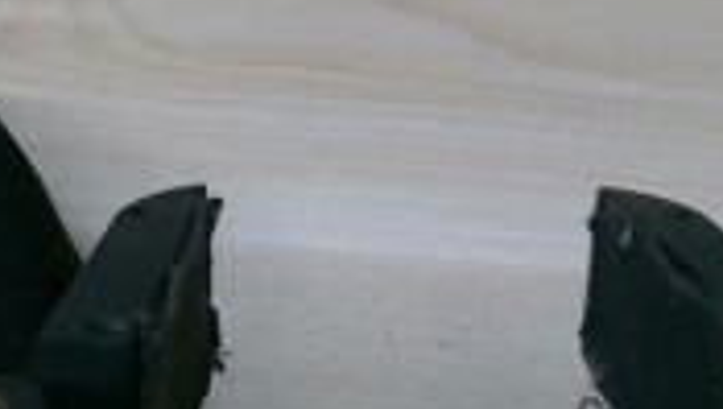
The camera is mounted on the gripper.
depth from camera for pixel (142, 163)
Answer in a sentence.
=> In camera coordinates, pixel (142, 163) has a depth of 7.9 inches.
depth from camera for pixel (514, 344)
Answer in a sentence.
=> In camera coordinates, pixel (514, 344) has a depth of 6.6 inches.
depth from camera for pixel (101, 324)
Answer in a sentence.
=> In camera coordinates, pixel (101, 324) has a depth of 2.9 inches.
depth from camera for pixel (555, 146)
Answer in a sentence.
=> In camera coordinates, pixel (555, 146) has a depth of 7.5 inches.
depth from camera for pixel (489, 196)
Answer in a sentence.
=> In camera coordinates, pixel (489, 196) has a depth of 7.3 inches.
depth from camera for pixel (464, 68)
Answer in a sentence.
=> In camera coordinates, pixel (464, 68) has a depth of 8.0 inches.
